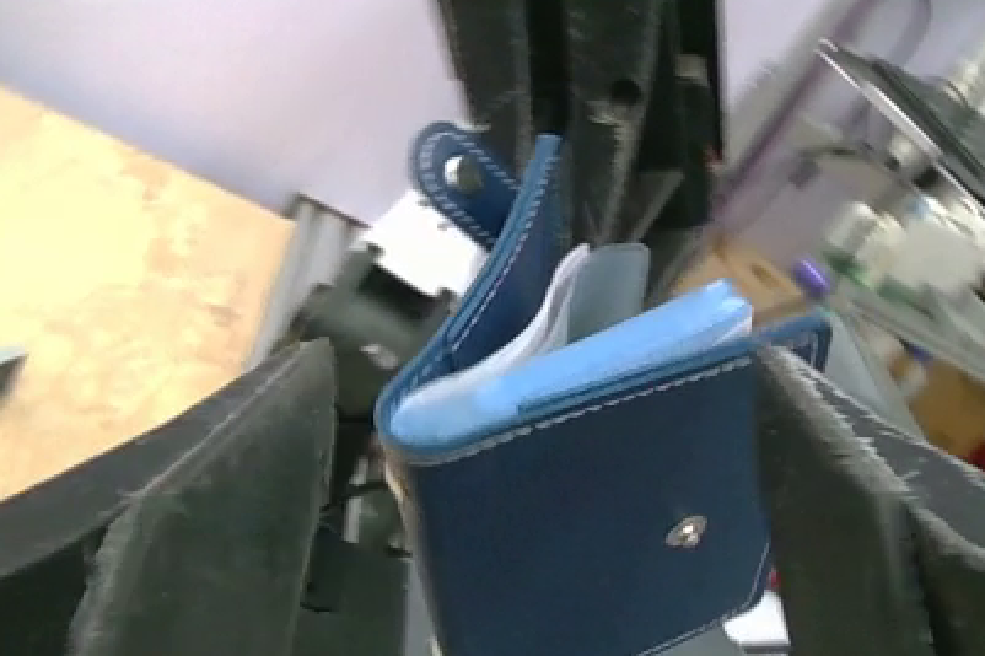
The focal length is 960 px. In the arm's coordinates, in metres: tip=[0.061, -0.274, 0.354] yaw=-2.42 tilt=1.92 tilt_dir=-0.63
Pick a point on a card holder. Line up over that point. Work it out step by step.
Card holder: at (588, 531)
Spot straight below the gripper: (531, 374)
Gap right in the image: about 0.022 m
Gap up in the image: about -0.004 m
Image right, in the arm's axes = (cos(yaw), sin(yaw)) = (cos(-2.42), sin(-2.42)) = (-0.751, -0.661)
Image up, in the arm's axes = (-sin(yaw), cos(yaw)) = (0.661, -0.751)
Move = gap right * image right + gap up * image up = 0.022 * (-0.751, -0.661) + (-0.004) * (0.661, -0.751) = (-0.019, -0.012) m
New position = tip + move = (0.061, -0.274) + (-0.019, -0.012) = (0.042, -0.286) m
Length of the move = sqrt((-0.019)^2 + (-0.012)^2) = 0.022 m
Lined up already (within 0.02 m)? 0.022 >= 0.02, so no
